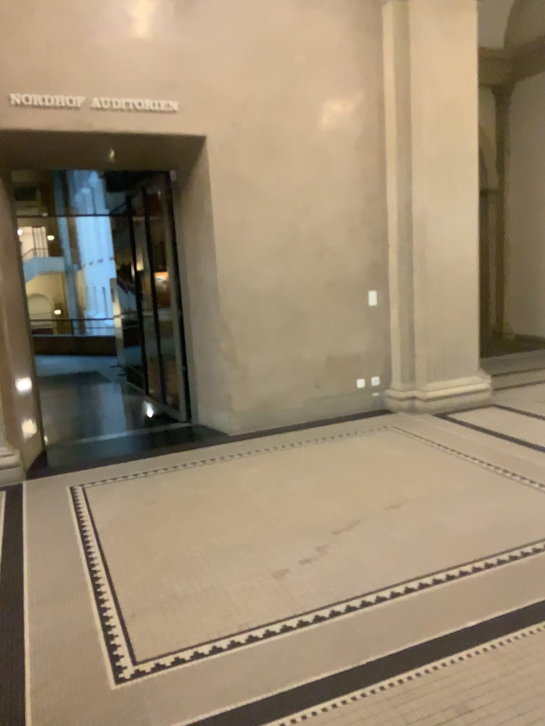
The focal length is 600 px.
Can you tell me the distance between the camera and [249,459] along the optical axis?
489 cm

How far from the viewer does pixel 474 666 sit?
2.26m

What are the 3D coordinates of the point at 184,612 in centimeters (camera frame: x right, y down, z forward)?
(-39, 117, 272)

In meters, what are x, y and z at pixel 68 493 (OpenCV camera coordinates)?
(-1.45, 0.99, 4.29)

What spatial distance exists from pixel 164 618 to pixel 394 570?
1144 millimetres

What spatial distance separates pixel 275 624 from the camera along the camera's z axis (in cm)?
261

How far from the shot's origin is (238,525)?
3.64 meters

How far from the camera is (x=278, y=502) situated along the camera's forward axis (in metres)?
3.96

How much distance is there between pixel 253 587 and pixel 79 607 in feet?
2.68

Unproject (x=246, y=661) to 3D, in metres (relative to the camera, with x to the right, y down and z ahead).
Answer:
(-0.10, 1.21, 2.37)

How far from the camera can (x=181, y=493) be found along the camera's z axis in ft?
13.8

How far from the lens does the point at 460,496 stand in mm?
3834

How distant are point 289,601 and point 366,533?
0.80m

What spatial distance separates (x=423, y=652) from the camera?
236 cm

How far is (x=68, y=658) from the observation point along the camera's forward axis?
96.2 inches

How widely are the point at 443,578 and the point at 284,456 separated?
2143mm
